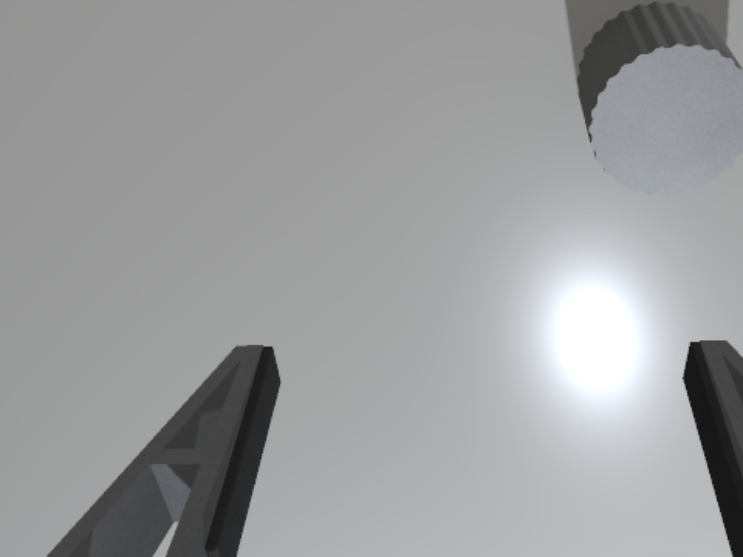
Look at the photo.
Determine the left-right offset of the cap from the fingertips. right: 1.6 inches
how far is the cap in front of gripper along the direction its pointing about 2.9 inches
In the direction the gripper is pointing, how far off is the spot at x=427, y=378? about 3.8 inches
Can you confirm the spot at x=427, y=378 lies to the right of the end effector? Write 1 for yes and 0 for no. 0
